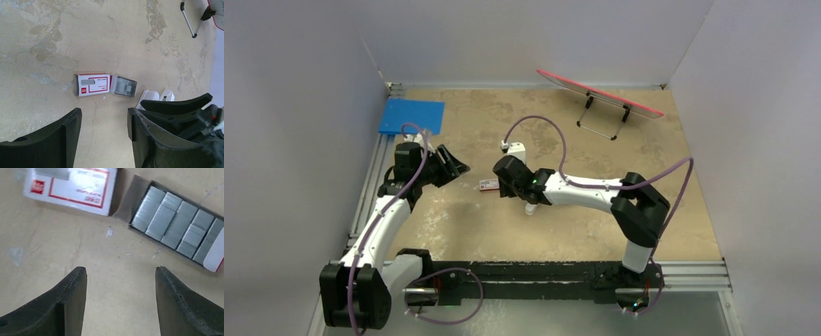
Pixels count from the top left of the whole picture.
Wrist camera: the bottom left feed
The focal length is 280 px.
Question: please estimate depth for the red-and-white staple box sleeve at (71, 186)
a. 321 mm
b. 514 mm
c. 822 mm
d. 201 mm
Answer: d. 201 mm

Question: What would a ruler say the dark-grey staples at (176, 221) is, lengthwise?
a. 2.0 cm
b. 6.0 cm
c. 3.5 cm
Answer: b. 6.0 cm

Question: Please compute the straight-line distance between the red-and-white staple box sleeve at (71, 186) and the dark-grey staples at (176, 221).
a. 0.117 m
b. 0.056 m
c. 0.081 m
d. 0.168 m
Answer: c. 0.081 m

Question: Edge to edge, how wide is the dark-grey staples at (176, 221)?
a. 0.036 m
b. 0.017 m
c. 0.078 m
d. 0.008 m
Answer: a. 0.036 m

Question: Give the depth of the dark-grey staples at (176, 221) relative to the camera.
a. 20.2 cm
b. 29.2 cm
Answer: a. 20.2 cm

